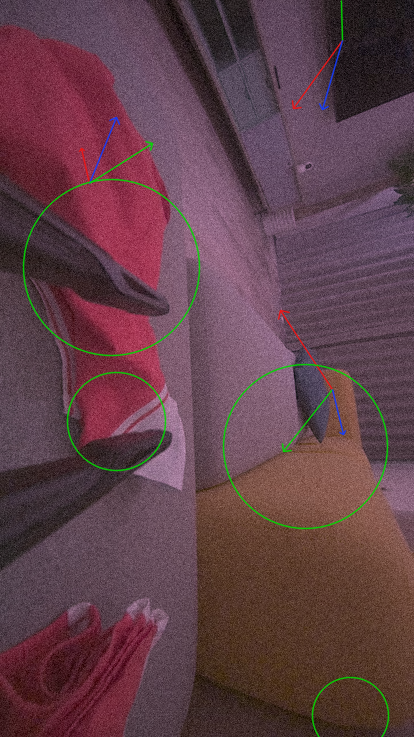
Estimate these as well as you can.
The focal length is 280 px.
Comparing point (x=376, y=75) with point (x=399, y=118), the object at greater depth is point (x=399, y=118).
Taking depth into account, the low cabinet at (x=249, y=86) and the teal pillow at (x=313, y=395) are 2.09 meters apart.
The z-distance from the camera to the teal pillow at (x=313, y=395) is 1.61 meters.
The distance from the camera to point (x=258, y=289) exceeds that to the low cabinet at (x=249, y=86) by 0.87 meters.
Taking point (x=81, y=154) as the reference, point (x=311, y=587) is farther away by 0.18 meters.
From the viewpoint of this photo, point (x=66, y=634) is 0.20 meters away.
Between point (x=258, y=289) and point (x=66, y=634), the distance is 2.79 meters.
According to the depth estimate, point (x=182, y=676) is 0.36 meters from the camera.
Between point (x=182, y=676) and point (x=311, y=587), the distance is 0.22 meters.
